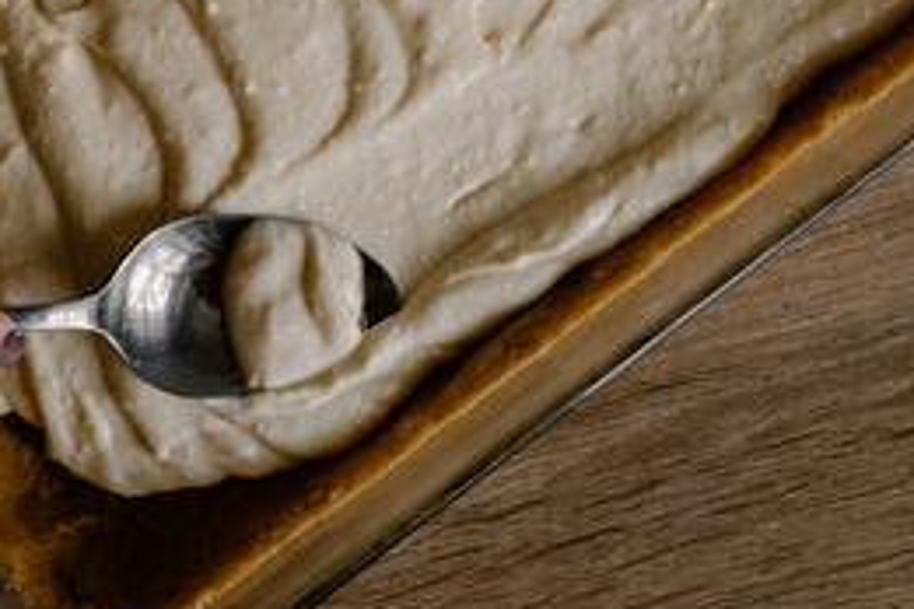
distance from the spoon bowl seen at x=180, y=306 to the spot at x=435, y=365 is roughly six centimetres
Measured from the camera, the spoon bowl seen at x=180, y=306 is forty-two centimetres away.
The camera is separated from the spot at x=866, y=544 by forty-nine centimetres.
